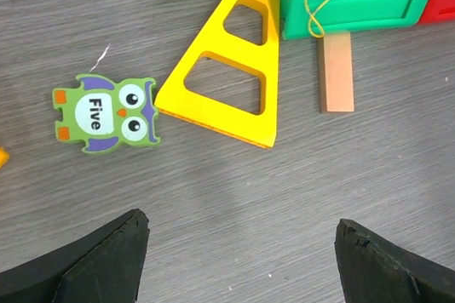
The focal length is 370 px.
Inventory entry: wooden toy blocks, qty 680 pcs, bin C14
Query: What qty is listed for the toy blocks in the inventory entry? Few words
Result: 680 pcs
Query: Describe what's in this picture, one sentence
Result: Two dark gripper fingers are over a gray wood-grain surface with a green owl-shaped piece, a yellow frame-like piece with cutouts, a small wooden block, and part of a green item at the top edge.
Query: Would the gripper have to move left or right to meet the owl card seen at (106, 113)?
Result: Left
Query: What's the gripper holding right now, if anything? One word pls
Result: Nothing
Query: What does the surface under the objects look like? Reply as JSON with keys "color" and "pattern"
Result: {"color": "gray", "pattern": "wood grain"}
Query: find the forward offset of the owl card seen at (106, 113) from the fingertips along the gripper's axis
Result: Approx. 11.9 centimetres
